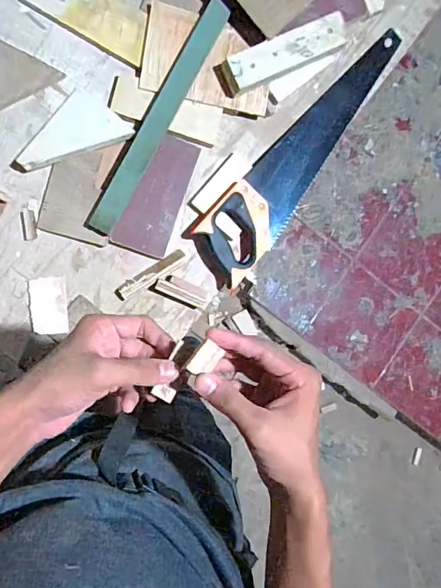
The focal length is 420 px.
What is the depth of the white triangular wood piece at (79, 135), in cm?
64.3
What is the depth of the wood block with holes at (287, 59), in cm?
66.9
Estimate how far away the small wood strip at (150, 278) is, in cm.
68.1
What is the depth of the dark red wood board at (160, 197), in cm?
66.8
